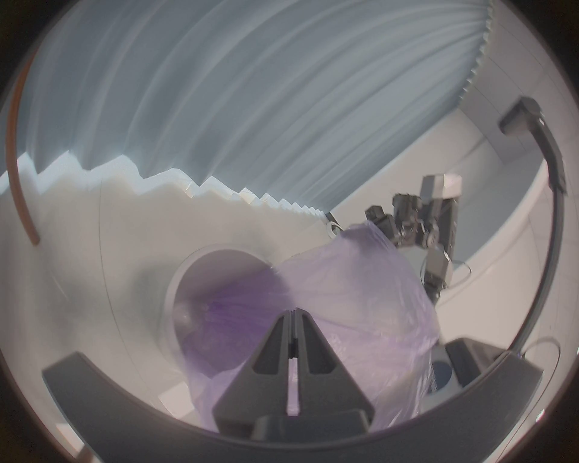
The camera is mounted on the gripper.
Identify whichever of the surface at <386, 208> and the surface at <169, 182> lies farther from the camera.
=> The surface at <386, 208> is more distant.
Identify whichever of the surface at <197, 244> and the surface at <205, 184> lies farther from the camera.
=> The surface at <205, 184> is more distant.
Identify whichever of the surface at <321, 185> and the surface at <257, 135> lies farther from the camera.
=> The surface at <321, 185> is more distant.
